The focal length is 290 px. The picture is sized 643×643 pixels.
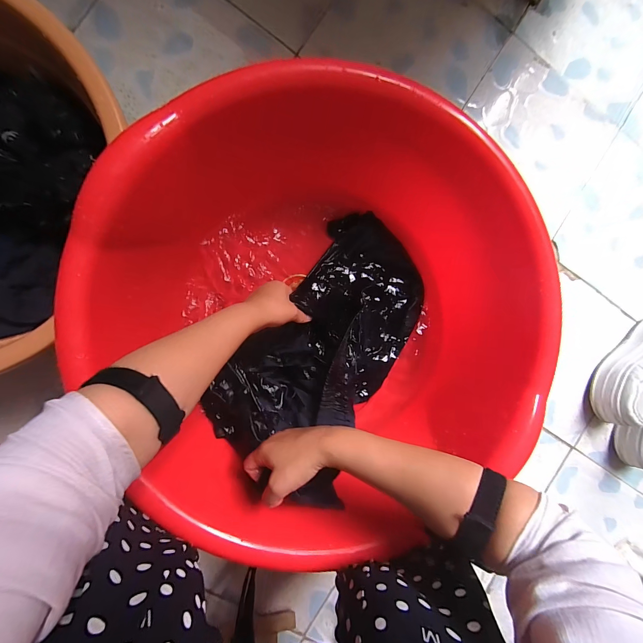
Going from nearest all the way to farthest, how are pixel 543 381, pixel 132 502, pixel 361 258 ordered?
pixel 132 502 → pixel 543 381 → pixel 361 258

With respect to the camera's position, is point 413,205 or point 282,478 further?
point 413,205

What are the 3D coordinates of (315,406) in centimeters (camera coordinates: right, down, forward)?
(-1.0, 12.7, 44.4)

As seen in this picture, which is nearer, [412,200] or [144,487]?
[144,487]

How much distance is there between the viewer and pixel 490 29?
0.559 m

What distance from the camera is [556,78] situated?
1.896 ft

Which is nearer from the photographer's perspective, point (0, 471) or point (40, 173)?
point (0, 471)

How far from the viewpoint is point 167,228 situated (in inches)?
15.27

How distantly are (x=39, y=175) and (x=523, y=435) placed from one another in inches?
27.88

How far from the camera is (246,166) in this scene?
418mm

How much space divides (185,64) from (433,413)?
71.5 cm

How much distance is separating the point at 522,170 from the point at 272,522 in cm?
75.9

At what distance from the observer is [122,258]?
0.339 m

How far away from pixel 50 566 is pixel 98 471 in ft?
0.179

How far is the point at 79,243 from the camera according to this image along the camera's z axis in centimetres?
29.7

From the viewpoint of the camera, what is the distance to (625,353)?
0.600 meters

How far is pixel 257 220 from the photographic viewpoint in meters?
0.509

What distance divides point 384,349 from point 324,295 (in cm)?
14.5

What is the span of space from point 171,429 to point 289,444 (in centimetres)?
12.8

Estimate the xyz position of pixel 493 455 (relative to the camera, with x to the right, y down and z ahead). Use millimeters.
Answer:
(210, 164, 360)

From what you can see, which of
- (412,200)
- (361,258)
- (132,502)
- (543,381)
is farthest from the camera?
(361,258)

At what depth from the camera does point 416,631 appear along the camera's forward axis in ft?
0.688

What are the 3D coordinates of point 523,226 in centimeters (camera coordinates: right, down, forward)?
(24.3, -11.5, 35.5)
